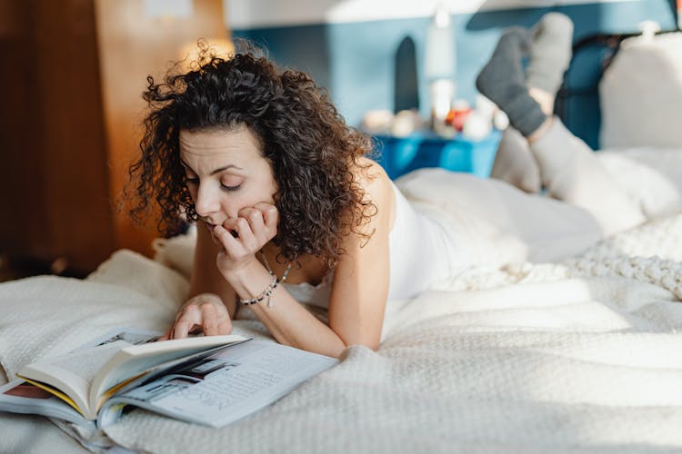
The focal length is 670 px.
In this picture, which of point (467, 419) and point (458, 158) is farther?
point (458, 158)

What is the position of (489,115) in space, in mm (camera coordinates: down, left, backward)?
(-505, -674, -3020)

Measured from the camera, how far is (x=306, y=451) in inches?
28.9

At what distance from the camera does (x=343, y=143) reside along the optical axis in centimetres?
121

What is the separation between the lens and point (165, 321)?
4.36 feet

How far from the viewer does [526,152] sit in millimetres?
2076

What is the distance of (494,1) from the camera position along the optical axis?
3.15 m

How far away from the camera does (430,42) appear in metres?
3.10

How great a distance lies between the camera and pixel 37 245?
353 cm

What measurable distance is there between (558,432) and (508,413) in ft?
0.21

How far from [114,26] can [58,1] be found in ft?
1.02

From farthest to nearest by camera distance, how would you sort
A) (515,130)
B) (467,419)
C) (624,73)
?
(624,73) > (515,130) > (467,419)

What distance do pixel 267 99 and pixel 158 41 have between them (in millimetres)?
2384

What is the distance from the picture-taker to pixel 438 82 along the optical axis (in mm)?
3111

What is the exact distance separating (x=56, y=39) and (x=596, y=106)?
251 centimetres

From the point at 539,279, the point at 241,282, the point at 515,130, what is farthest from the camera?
the point at 515,130

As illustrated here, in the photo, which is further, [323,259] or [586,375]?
[323,259]

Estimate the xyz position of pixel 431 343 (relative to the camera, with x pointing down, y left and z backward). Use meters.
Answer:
(0.20, -0.15, -1.11)

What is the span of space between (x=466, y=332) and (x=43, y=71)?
285 cm

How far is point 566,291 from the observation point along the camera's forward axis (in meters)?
1.34

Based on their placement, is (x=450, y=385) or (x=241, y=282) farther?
(x=241, y=282)

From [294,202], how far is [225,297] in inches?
14.3

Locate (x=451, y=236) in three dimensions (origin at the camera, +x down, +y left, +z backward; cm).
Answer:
(2, -28, -171)
